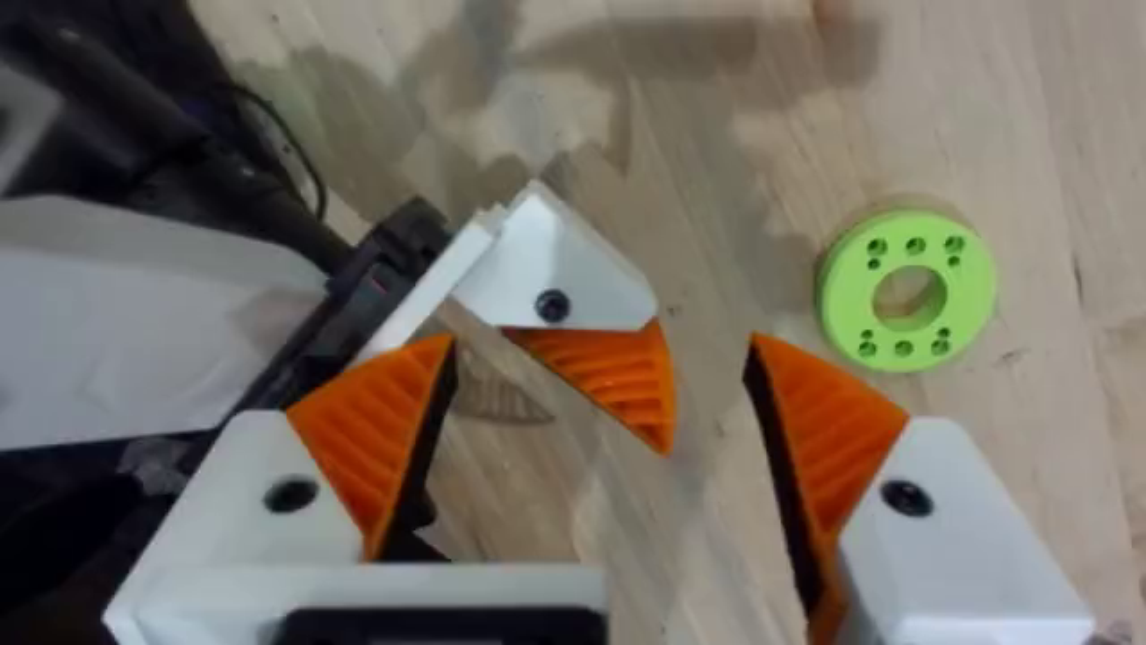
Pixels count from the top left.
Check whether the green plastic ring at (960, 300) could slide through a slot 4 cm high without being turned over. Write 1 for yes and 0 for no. 1
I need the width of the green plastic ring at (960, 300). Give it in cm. about 8.9 cm
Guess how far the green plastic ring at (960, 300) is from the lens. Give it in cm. about 34.4 cm
